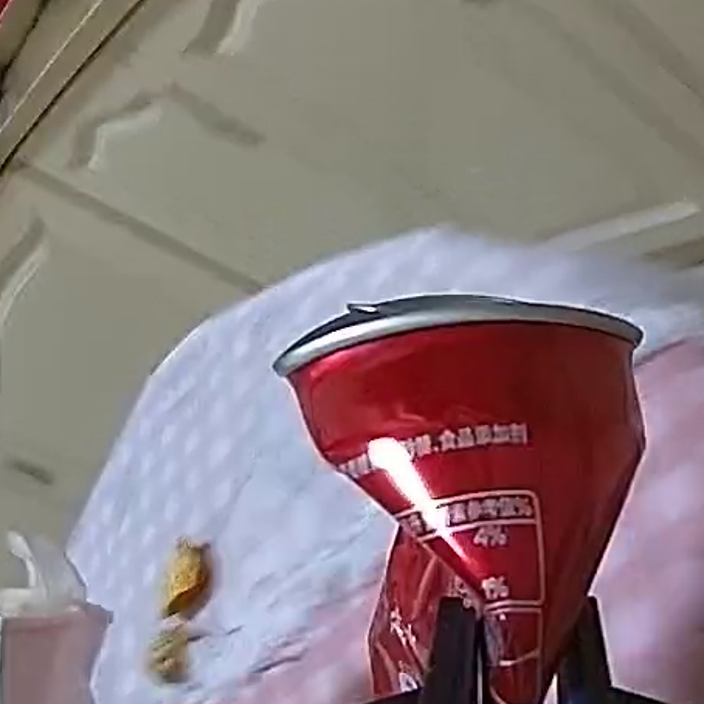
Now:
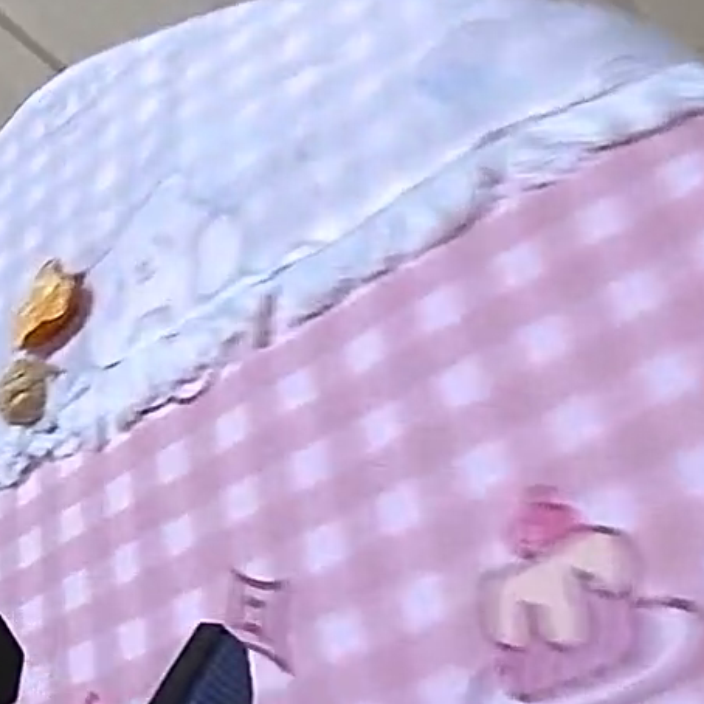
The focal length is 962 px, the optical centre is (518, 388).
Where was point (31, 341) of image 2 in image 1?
[174, 609]
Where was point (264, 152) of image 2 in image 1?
hidden
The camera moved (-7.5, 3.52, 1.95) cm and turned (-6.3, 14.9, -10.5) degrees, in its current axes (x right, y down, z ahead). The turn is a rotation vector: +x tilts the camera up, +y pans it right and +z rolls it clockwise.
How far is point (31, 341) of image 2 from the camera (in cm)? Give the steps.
Match in image 1: (174, 609)
Lens distortion: too large to triangulate
Depth by eye: about 32.3 cm
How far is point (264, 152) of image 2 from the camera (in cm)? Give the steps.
Match in image 1: hidden, so can't triangulate
Depth by eye: about 31.2 cm
